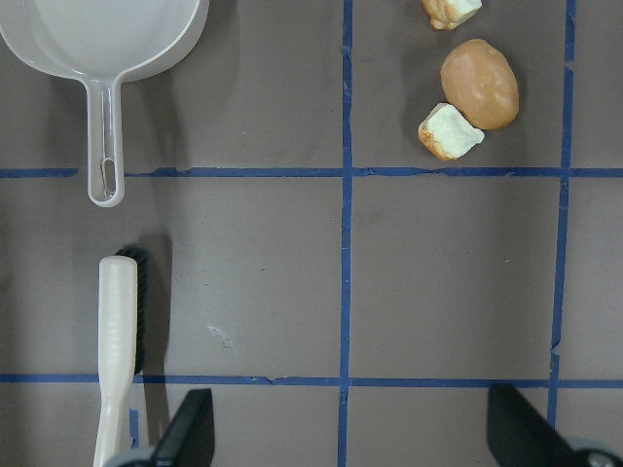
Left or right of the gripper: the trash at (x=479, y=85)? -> Right.
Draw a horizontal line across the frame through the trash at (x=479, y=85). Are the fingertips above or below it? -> Below.
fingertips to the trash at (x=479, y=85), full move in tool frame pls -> Right: 14.8 cm; up: 17.0 cm; forward: 29.9 cm.
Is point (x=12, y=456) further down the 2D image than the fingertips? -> Yep.
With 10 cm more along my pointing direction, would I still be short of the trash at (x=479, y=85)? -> Yep.
